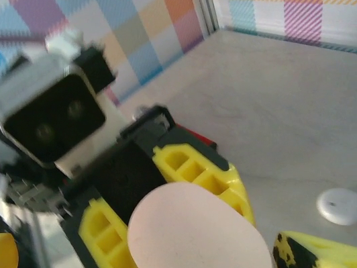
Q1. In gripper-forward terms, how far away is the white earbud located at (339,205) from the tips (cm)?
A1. ~19.7 centimeters

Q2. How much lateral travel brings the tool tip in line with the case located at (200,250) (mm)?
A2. 19 millimeters right

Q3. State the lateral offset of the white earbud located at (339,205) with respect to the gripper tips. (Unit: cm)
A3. 24.9 centimeters right

